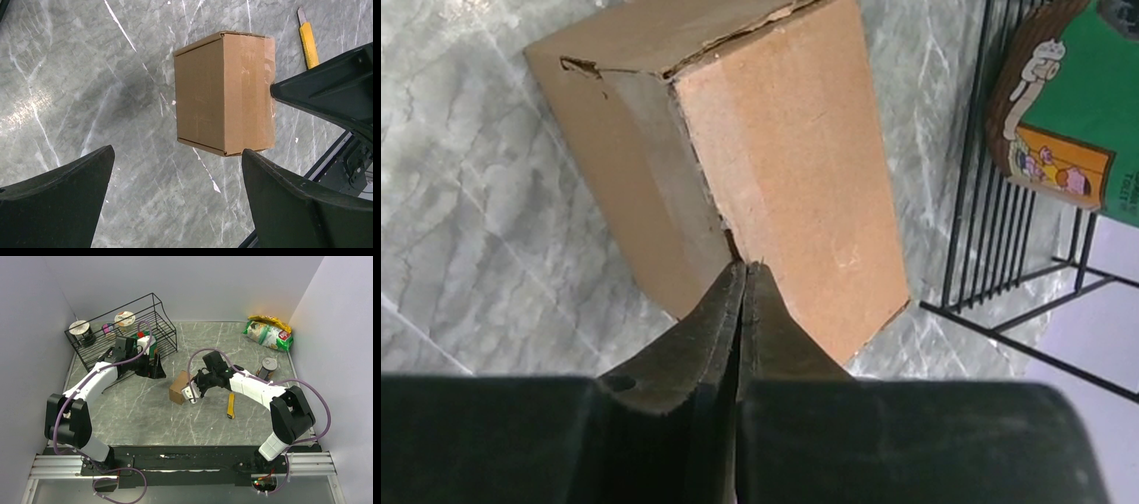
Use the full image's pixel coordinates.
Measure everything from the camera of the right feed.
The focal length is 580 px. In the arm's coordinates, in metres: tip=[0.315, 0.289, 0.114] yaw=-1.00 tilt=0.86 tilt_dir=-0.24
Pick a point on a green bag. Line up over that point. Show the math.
Green bag: at (1100, 133)
Spot straight below the gripper: (673, 234)
Offset right in the image: about 0.250 m
Offset up in the image: about 0.002 m
Image right, in the arm's axes = (cos(yaw), sin(yaw)) = (cos(-1.00), sin(-1.00)) = (0.540, -0.841)
Image up, in the arm's axes = (-sin(yaw), cos(yaw)) = (0.841, 0.540)
Move = offset right * image right + offset up * image up = 0.250 * (0.540, -0.841) + 0.002 * (0.841, 0.540) = (0.137, -0.209) m
Goal = tip + move = (0.315, 0.289) + (0.137, -0.209) = (0.452, 0.080) m
Distance to move = sqrt(0.137^2 + (-0.209)^2) = 0.250 m
Lined up to begin with (within 0.02 m)? 0.250 >= 0.02, so no
